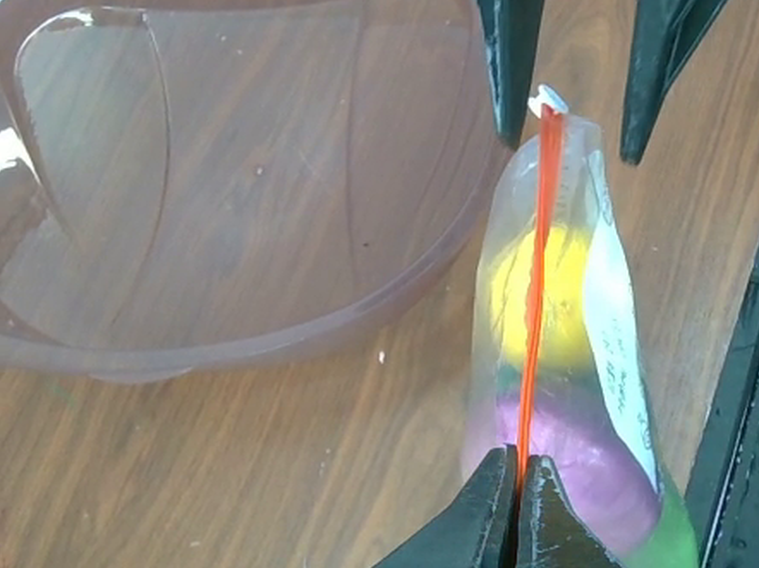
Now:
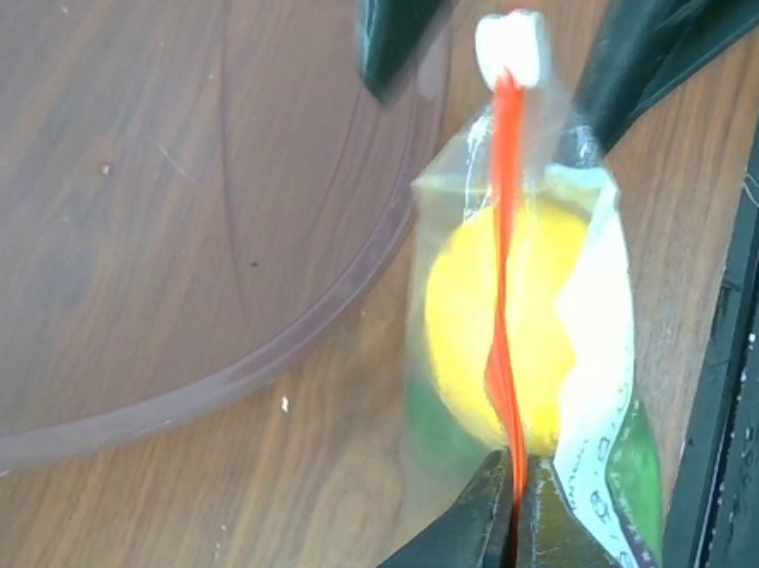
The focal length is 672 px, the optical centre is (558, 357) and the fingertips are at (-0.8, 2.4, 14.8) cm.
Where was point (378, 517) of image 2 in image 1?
[448, 453]
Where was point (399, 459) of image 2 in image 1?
[468, 407]
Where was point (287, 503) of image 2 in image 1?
[377, 436]
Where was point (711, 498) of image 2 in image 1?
[733, 459]
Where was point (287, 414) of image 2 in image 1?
[383, 365]
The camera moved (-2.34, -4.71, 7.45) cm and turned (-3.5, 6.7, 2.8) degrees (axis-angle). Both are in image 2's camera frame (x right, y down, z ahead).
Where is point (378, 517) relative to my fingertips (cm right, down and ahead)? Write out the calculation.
In image 1: (448, 453)
Lens distortion: small
Corrected for the turn = (448, 453) rotated by (3.5, -6.7, -2.8) degrees = (370, 421)
Disparity in y = 421 - 517 = -96 px
Pixels from centre = 421 - 357 = 64 px
Depth = (focal length * move down - pixels from centre * move ahead) / disparity = (672 * (-4.71) - 64 * 7.45) / (-96) = (-3165.12 - 476.8) / (-96) = -3641.92 / (-96) = 37.9 cm
Right of the camera = (x - centre x) * depth / focal length = (378 - 558) * 37.9 / 672 = -10.2 cm
Down from the camera = (y - centre y) * depth / focal length = (517 - 357) * 37.9 / 672 = 9.0 cm
From the fingertips = (right, down, depth) - fingertips = (-10.2, 9.0, 37.9) - (-0.8, 2.4, 14.8) = (-9.4, 6.6, 23.1) cm
Would the fingertips close on that exact spot? no
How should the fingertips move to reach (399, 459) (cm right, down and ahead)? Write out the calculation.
In image 1: (468, 407)
Lens distortion: small
Corrected for the turn = (468, 407) rotated by (3.5, -6.7, -2.8) degrees = (388, 373)
Disparity in y = 373 - 459 = -86 px
Pixels from centre = 373 - 357 = 16 px
Depth = (focal length * move down - pixels from centre * move ahead) / disparity = (672 * (-4.71) - 16 * 7.45) / (-86) = (-3165.12 - 119.2) / (-86) = -3284.32 / (-86) = 38.2 cm
Right of the camera = (x - centre x) * depth / focal length = (399 - 558) * 38.2 / 672 = -9.0 cm
Down from the camera = (y - centre y) * depth / focal length = (459 - 357) * 38.2 / 672 = 5.8 cm
From the fingertips = (right, down, depth) - fingertips = (-9.0, 5.8, 38.2) - (-0.8, 2.4, 14.8) = (-8.2, 3.4, 23.4) cm
Would the fingertips close on that exact spot? no
